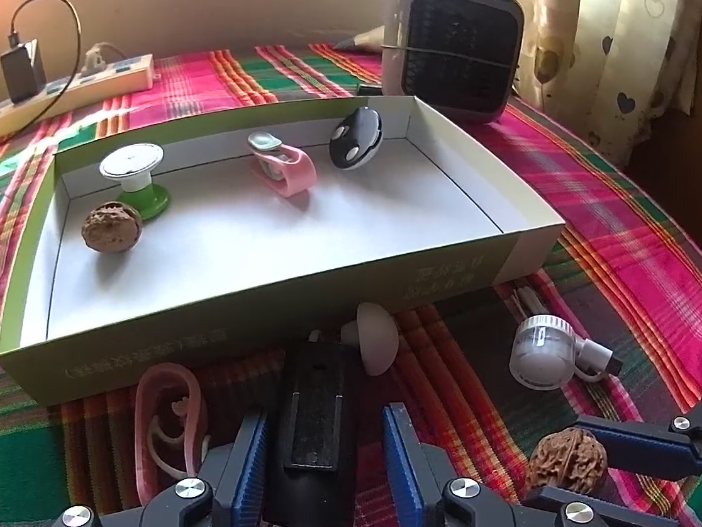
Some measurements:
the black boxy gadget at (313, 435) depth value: 0.104 m
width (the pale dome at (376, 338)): 0.021 m
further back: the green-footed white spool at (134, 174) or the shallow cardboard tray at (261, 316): The green-footed white spool
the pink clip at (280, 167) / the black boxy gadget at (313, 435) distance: 0.141 m
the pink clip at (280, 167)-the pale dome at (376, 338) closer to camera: The pale dome
